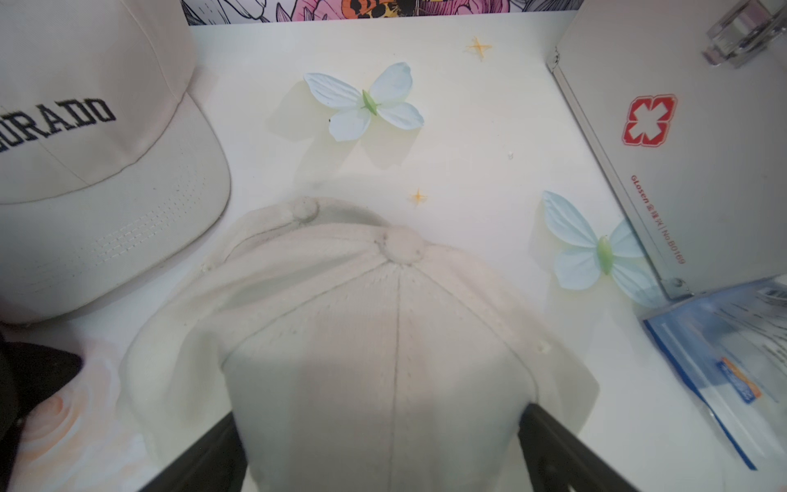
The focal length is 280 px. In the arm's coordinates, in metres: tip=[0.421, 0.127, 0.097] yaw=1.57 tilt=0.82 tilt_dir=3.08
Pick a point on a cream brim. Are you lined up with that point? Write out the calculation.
Cream brim: at (83, 240)
Spot straight below the gripper: (378, 391)
Offset right in the picture ≈ -0.202 m
Offset up in the picture ≈ 0.087 m
Picture right, in the arm's axes = (cos(yaw), sin(yaw)) = (cos(1.57), sin(1.57)) = (0.001, 1.000)
Picture up, in the arm's axes = (-sin(yaw), cos(yaw)) = (-1.000, 0.001)
Move = offset right * picture right + offset up * picture up = -0.202 * (0.001, 1.000) + 0.087 * (-1.000, 0.001) = (-0.087, -0.202) m
New position = tip + move = (0.421, 0.127) + (-0.087, -0.202) = (0.334, -0.075) m
Distance to move = sqrt((-0.087)^2 + (-0.202)^2) = 0.220 m
Lined up (within 0.02 m)? 0.220 >= 0.02, so no
